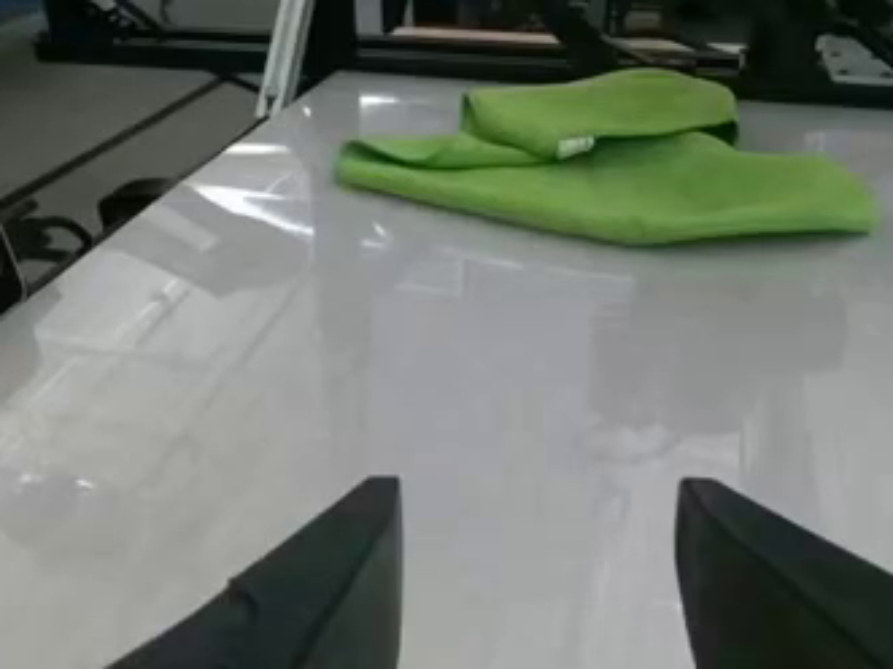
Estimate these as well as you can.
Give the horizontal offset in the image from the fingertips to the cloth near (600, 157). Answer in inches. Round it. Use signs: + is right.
3
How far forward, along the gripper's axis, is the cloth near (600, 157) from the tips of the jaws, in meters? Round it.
0.43
